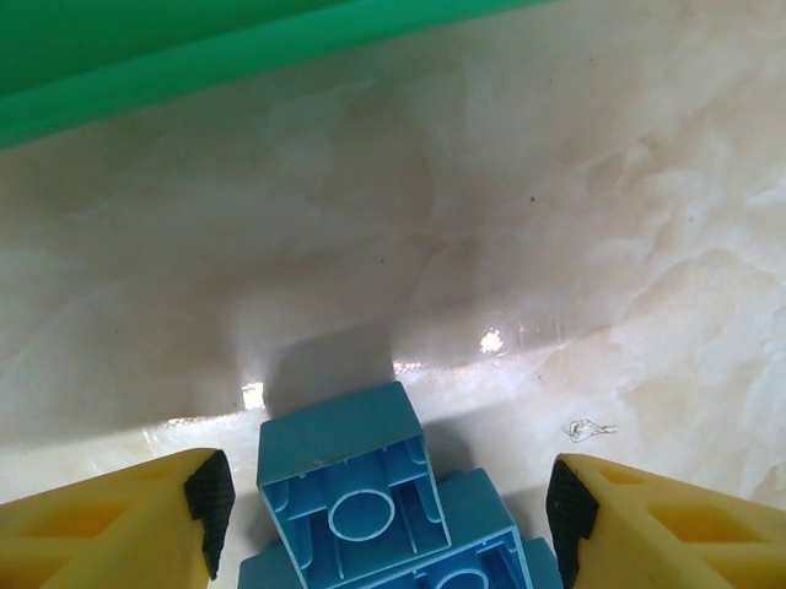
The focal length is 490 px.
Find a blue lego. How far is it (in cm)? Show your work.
Location: (345, 477)
Endpoints: (272, 516), (430, 465)
Size in the image = √((430 - 272)² + (516 - 465)²) = 166 px
Real size ≈ 3.2 cm
Depth = focal length × real size / size in the image = 490 × 3.2 / 166 = 9.4 cm
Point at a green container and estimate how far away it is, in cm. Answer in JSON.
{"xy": [82, 61], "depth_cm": 7.9}
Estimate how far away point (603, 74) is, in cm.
9.6
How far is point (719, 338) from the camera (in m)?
0.127
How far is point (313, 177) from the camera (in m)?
0.092
